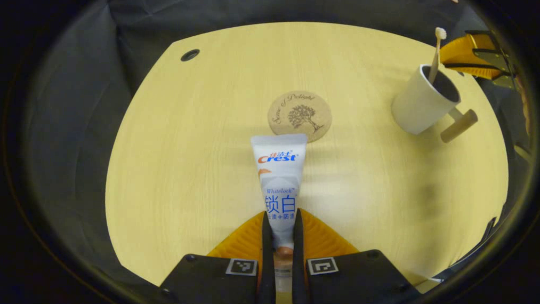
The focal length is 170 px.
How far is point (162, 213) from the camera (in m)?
0.191
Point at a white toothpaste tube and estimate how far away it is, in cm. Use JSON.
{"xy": [279, 150], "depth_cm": 11.3}
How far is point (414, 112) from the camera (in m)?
0.191
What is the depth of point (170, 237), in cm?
17.3
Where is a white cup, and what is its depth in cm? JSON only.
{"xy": [423, 102], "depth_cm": 16.4}
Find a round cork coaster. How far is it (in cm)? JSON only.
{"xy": [300, 116], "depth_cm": 25.4}
